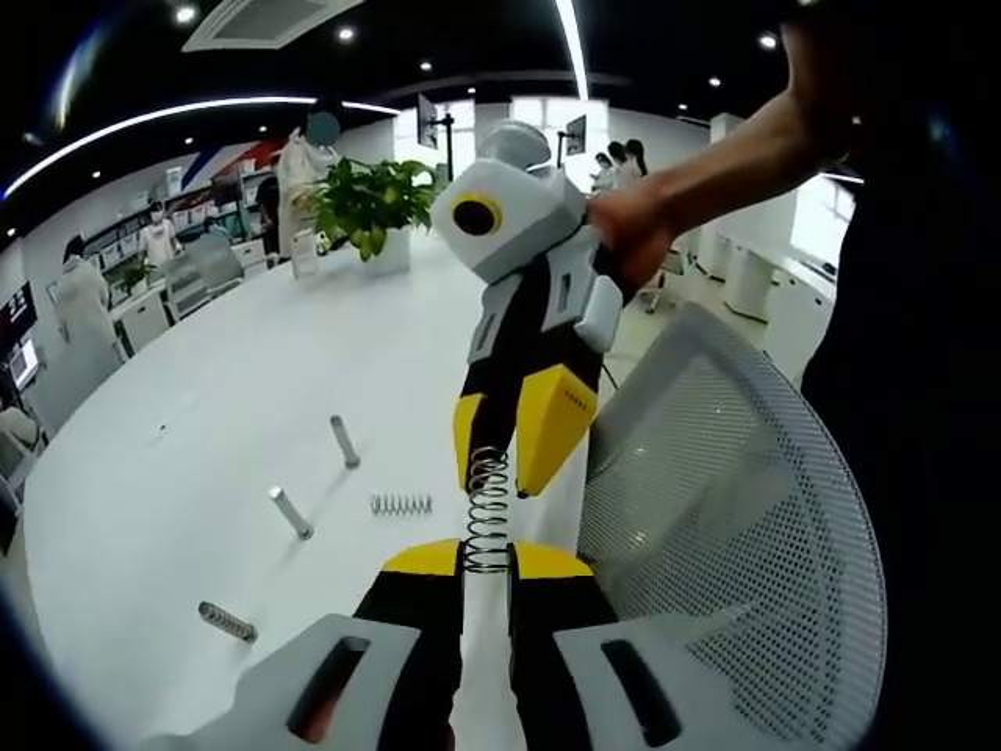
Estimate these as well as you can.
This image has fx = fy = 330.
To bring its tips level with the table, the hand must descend 12.2 centimetres.
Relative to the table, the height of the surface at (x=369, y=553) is 0.0 centimetres.
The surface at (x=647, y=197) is 23.4 centimetres above the table.
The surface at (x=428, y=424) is 0.0 centimetres above the table.
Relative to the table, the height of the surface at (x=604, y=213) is 21.9 centimetres.
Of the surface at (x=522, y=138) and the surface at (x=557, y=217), the surface at (x=557, y=217) is lower.
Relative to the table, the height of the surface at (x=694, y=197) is 24.2 centimetres.
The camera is 23.8 centimetres above the table.
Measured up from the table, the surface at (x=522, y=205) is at 22.4 centimetres.
